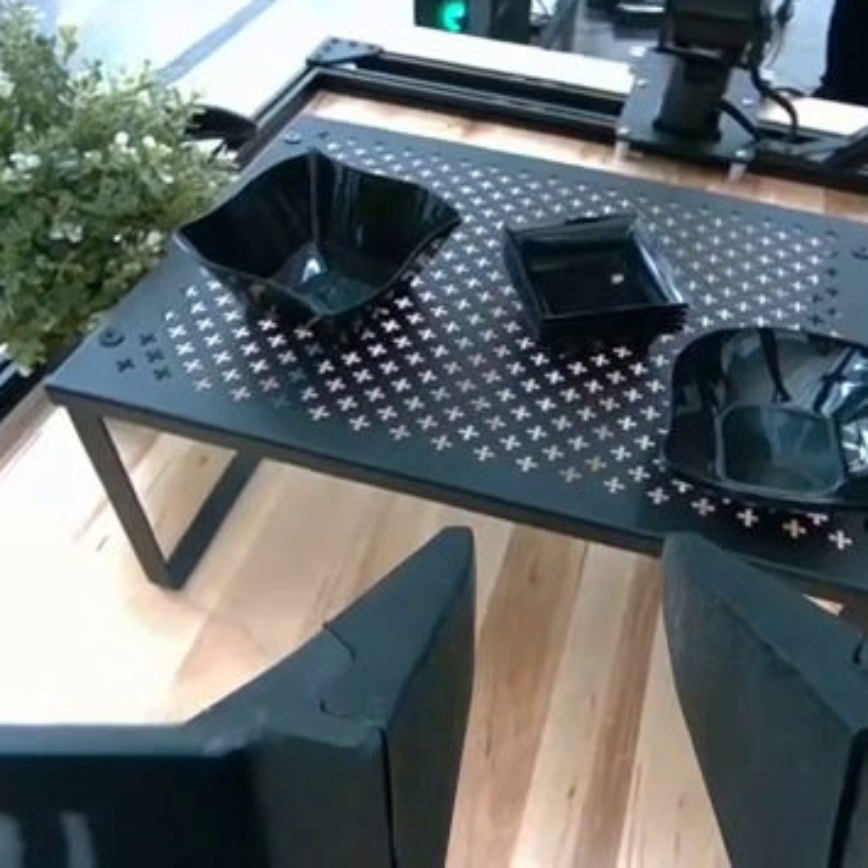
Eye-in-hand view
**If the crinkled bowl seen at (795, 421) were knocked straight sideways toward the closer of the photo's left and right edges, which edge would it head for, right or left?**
right

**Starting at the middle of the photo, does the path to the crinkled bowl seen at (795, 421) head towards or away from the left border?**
away from

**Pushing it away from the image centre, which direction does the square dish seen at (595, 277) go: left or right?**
right

